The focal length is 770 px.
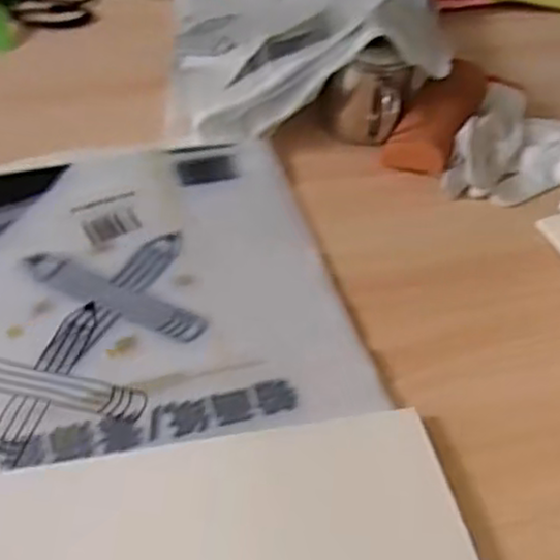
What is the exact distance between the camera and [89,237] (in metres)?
0.639

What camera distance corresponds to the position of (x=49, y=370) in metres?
0.551

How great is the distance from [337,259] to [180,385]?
0.185m

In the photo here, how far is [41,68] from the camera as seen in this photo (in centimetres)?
81.7

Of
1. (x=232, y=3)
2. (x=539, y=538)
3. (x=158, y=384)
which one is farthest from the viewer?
(x=232, y=3)

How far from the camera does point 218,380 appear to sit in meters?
0.555

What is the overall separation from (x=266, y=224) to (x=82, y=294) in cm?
16.4

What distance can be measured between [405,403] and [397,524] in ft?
0.332

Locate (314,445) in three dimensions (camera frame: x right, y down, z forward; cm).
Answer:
(2.4, 11.3, 52.3)

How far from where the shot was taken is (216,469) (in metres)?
0.505

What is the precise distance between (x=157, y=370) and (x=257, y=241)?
15.0 centimetres

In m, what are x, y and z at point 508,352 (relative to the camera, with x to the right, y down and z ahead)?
(0.179, 0.057, 0.601)

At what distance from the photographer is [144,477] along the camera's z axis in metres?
0.495

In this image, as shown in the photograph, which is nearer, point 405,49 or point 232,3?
point 405,49

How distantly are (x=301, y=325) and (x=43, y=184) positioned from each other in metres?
0.261

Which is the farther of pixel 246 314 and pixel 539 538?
pixel 246 314

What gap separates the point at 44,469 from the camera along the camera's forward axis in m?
0.494

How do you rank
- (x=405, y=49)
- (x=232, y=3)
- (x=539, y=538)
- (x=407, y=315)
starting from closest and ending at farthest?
(x=539, y=538) → (x=407, y=315) → (x=405, y=49) → (x=232, y=3)

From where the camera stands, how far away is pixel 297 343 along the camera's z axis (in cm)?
58.0

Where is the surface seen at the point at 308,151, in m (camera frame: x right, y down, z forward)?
(0.028, -0.125, 0.756)

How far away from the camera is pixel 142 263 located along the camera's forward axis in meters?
0.628

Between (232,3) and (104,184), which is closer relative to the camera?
(104,184)

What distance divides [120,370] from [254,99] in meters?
0.296
